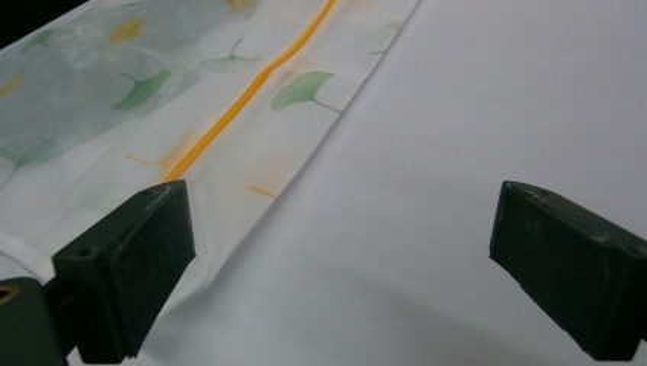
In terms of depth, which comes first from the camera: point column 310, row 52 or point column 399, row 237? -> That would be point column 399, row 237.
Camera distance of the zipper near column 244, row 98 in cm? A rough figure will do. -> 26 cm from the camera.
How much is the distance from point column 534, row 231 to point column 199, row 55 in cm? A rough figure will do. -> Roughly 32 cm in a straight line.
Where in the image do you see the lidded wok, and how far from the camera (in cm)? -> This photo doesn't show any lidded wok.
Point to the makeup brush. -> This photo doesn't show any makeup brush.
